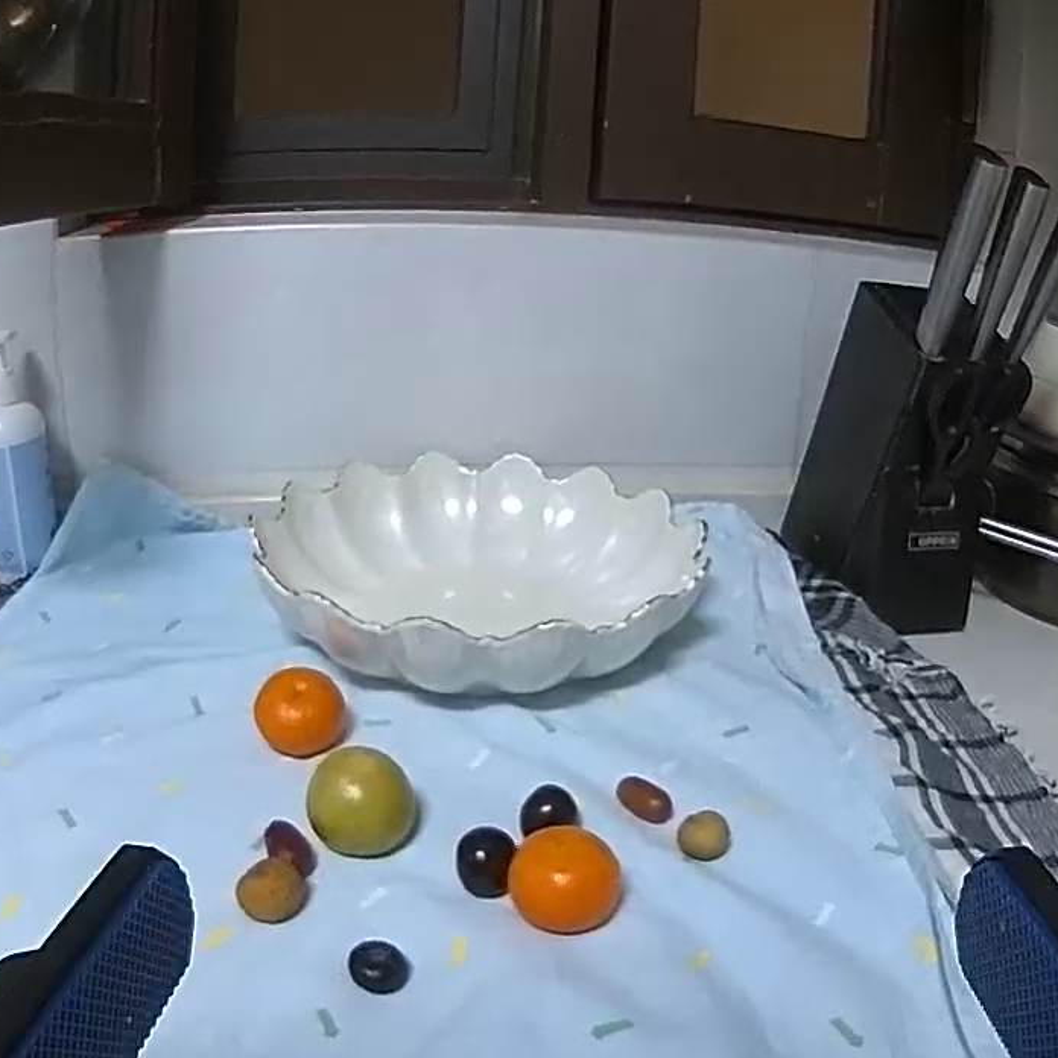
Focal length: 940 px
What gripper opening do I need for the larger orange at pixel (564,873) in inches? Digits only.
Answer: 1.7
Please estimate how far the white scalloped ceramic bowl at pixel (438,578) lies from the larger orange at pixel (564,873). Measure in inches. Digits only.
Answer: 13.0
